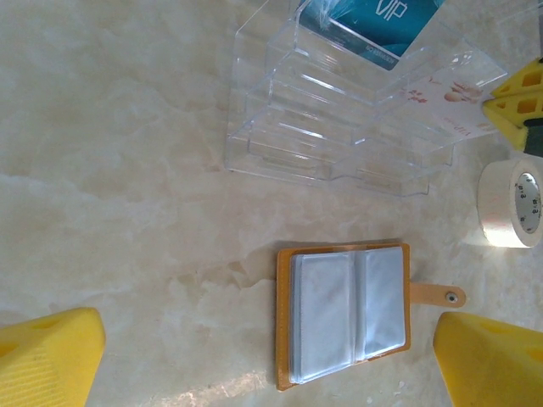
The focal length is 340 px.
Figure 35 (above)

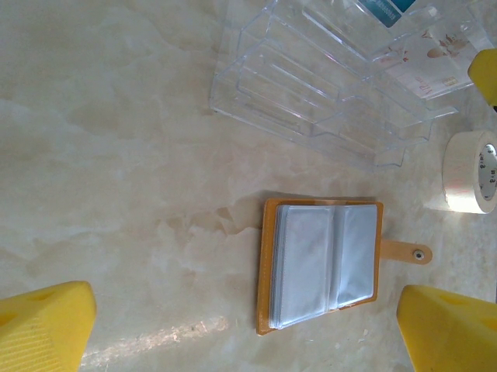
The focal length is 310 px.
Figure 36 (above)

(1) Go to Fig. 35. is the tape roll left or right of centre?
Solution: right
